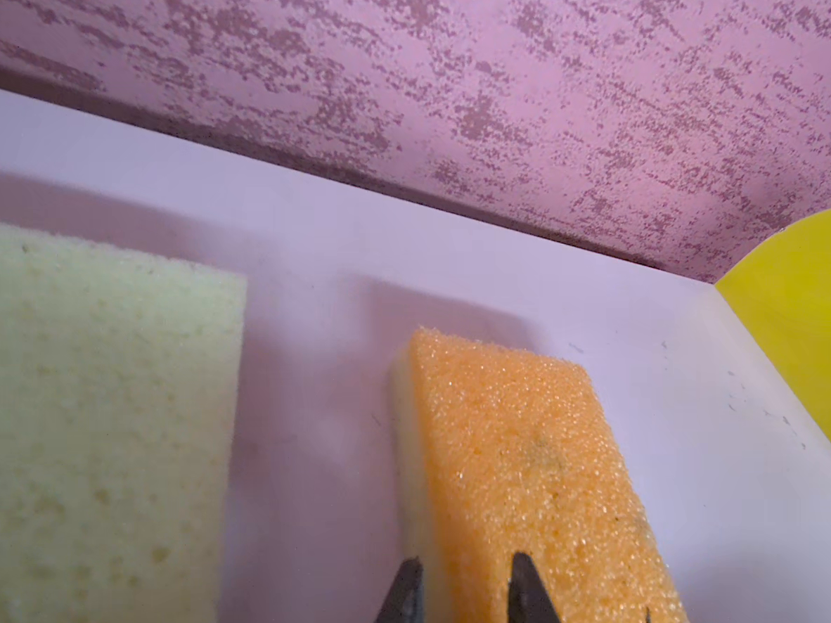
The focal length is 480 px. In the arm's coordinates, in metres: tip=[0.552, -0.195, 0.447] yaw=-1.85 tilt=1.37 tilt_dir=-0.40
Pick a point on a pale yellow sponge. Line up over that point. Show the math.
Pale yellow sponge: at (16, 438)
Spot straight below the gripper: (460, 584)
Error right in the image ≈ -0.082 m
Error up in the image ≈ 0.006 m
Image right, in the arm's axes = (cos(yaw), sin(yaw)) = (cos(-1.85), sin(-1.85)) = (-0.276, -0.961)
Image up, in the arm's axes = (-sin(yaw), cos(yaw)) = (0.961, -0.276)
Move = error right * image right + error up * image up = -0.082 * (-0.276, -0.961) + 0.006 * (0.961, -0.276) = (0.028, 0.077) m
Target = tip + move = (0.552, -0.195) + (0.028, 0.077) = (0.580, -0.118) m
Distance to move = sqrt(0.028^2 + 0.077^2) = 0.082 m
Already lined up (within 0.02 m)? 0.082 >= 0.02, so no
